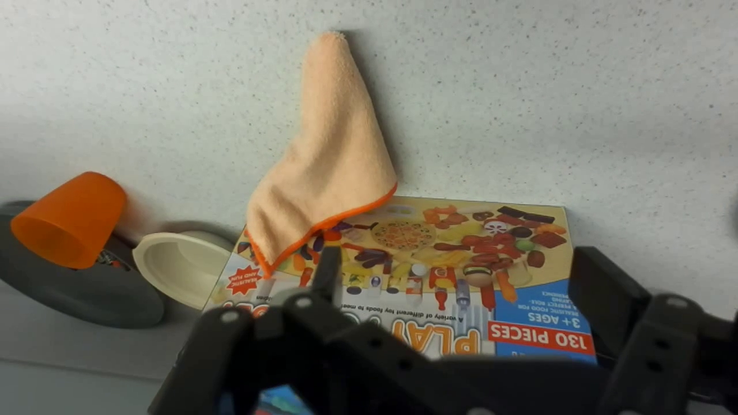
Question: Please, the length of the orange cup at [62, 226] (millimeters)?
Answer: 95

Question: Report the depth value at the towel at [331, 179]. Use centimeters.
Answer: 33.1

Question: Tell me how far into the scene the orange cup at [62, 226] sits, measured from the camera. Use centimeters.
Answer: 38.1

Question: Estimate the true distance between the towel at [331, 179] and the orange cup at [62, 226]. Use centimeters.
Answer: 25.5

